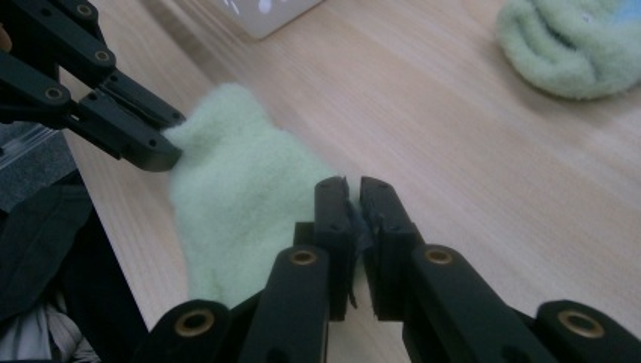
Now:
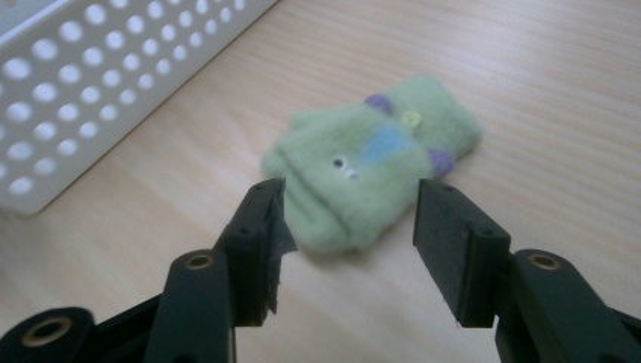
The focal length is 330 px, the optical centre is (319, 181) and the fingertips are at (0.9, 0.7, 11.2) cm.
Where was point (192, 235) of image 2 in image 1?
[407, 72]
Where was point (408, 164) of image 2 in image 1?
out of view
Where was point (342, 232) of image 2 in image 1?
[591, 73]
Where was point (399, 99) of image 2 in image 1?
out of view
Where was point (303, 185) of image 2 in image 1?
[548, 30]
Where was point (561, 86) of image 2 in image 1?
out of view
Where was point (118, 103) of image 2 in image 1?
out of view
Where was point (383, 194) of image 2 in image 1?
out of view
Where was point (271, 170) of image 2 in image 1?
[514, 14]
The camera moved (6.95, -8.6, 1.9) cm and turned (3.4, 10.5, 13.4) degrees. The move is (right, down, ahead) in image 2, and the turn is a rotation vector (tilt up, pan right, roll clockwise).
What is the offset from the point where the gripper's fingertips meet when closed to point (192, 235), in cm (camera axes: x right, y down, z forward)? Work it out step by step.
Match in image 1: (407, 72)
Lens distortion: small
Corrected for the turn = (407, 72) rotated by (-3.4, -10.5, -13.4) degrees = (320, 86)
Parallax in y = 86 − 235 = -149 px
Pixels from centre = 86 − 181 = -95 px
Depth = (focal length × move down − pixels from centre × move ahead) ÷ parallax = (330 × (-8.6) − (-95) × 1.9) ÷ (-149) = (-2838 − (-180.5)) ÷ (-149) = -2657.5 ÷ (-149) = 17.8 cm
Right of the camera = (x − centre x) × depth ÷ focal length = (192 − 319) × 17.8 ÷ 330 = -6.9 cm
Down from the camera = (y − centre y) × depth ÷ focal length = (235 − 181) × 17.8 ÷ 330 = 2.9 cm
From the fingertips = (right, down, depth) − fingertips = (-6.9, 2.9, 17.8) − (0.9, 0.7, 11.2) = (-7.8, 2.2, 6.6) cm
Between the fingers? no
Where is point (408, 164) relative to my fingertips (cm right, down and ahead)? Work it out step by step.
Match in image 1: out of view, so can't triangulate
Depth by eye ≈ 15.5 cm
Right of the camera = (x − centre x) × depth ÷ focal length = (408 − 319) × 15.5 ÷ 330 = 4.2 cm
Down from the camera = (y − centre y) × depth ÷ focal length = (164 − 181) × 15.5 ÷ 330 = -0.8 cm
From the fingertips = (right, down, depth) − fingertips = (4.2, -0.8, 15.5) − (0.9, 0.7, 11.2) = (3.3, -1.5, 4.3) cm
Between the fingers? no
